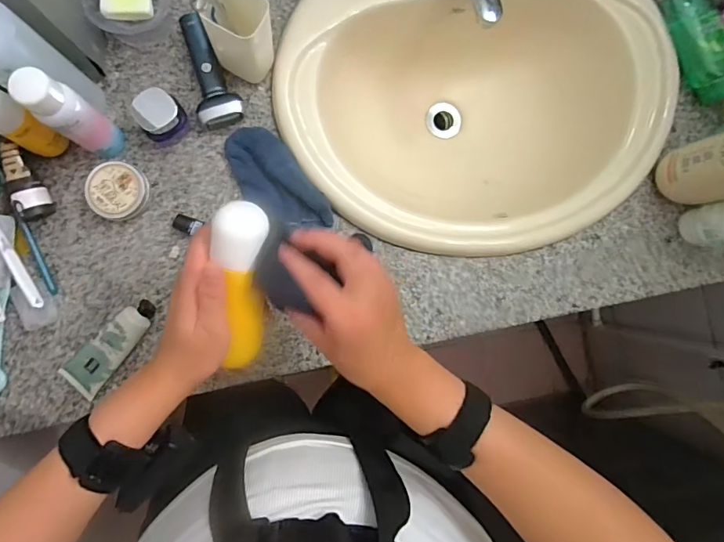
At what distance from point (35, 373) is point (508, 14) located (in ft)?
2.611

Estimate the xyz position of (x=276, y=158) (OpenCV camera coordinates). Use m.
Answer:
(-0.106, -0.140, 0.541)

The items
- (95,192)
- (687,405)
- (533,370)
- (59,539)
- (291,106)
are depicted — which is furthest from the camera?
(533,370)

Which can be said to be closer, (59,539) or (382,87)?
(59,539)

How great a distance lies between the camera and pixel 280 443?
1.378ft

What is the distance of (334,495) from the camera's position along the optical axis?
0.365 meters

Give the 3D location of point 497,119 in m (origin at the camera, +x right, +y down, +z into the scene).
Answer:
(0.216, -0.246, 0.724)

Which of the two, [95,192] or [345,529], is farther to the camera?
[95,192]

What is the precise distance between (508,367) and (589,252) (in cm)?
91.1

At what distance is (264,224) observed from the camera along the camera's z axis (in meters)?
0.331

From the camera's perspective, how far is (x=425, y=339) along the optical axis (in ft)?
1.922

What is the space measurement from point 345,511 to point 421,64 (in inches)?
24.61

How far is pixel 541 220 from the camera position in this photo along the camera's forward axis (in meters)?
0.599

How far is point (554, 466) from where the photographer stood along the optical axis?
1.183 feet

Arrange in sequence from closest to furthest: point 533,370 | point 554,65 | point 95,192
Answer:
point 95,192 → point 554,65 → point 533,370

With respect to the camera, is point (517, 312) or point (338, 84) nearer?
point (517, 312)

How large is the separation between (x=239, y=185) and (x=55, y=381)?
320mm

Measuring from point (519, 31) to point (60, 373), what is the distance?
77.4 cm

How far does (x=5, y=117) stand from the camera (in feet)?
1.353

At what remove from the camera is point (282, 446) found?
0.409 meters

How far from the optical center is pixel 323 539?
1.081 ft

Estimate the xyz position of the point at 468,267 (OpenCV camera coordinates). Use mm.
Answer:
(136, -7, 595)

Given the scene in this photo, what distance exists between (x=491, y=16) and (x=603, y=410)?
967mm
